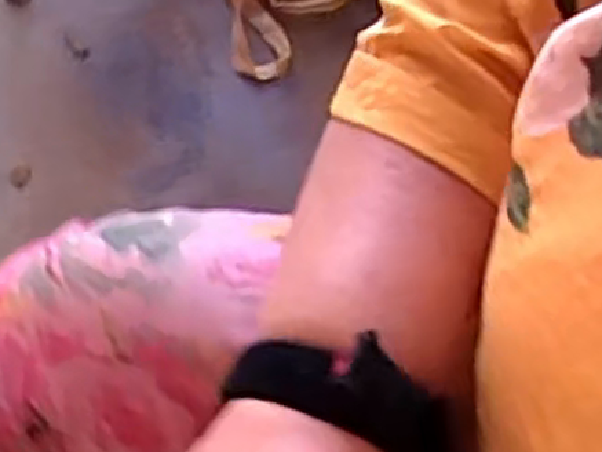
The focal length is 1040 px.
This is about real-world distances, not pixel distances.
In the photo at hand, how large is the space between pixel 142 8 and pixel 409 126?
86.1cm

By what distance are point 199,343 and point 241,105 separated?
0.710 m

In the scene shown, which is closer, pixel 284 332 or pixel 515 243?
pixel 515 243

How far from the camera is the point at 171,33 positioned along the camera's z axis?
1150 mm

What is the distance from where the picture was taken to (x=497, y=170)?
35.2 centimetres

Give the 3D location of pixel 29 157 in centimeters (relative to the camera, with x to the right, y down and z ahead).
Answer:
(-28.3, -7.1, 106.6)

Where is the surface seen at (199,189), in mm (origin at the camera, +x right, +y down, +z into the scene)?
(-104, -37, 1055)

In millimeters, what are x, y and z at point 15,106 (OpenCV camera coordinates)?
(-308, -129, 1102)

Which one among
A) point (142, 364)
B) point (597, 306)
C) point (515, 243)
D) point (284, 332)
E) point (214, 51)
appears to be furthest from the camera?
point (214, 51)

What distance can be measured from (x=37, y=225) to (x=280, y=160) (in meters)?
0.254

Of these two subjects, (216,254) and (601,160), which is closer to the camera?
(601,160)

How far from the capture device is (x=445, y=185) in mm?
345

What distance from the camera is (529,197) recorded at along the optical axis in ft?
0.970

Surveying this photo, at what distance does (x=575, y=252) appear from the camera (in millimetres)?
271

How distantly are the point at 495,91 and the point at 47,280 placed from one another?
0.203 m

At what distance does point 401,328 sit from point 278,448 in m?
0.052

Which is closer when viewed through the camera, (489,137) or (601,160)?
(601,160)

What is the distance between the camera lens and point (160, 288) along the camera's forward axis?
43.2 cm

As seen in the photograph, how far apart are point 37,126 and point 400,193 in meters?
0.816

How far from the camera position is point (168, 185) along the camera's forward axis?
41.48 inches

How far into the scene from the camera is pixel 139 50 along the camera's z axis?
3.723ft

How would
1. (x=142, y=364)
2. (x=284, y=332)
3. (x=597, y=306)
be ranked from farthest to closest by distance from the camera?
(x=142, y=364) → (x=284, y=332) → (x=597, y=306)

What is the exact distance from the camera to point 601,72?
0.289 m
